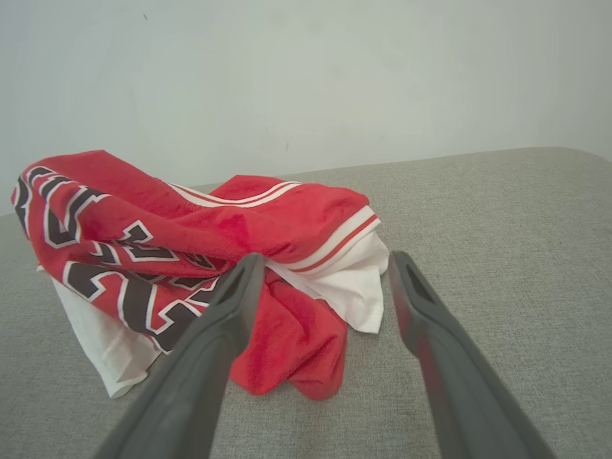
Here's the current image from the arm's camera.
What depth would a depth sensor at the camera report for the spot at pixel [208, 345]? approximately 74 mm
What distance is the spot at pixel [118, 314] from the camera at? approximately 179 mm
Depth reading at the spot at pixel [575, 26]? approximately 459 mm
Let me check the distance from the spot at pixel [118, 314] to the spot at pixel [208, 345]. approximately 135 mm
Distance of the spot at pixel [302, 369] from the lens? approximately 175 mm
In terms of distance to the camera, which is greater: the spot at pixel [469, 104] or the spot at pixel [225, 429]? the spot at pixel [469, 104]
The spot at pixel [203, 252] — depth? approximately 198 mm
How far are the spot at pixel [575, 26] and the spot at pixel [302, 369] from each other? approximately 655 mm
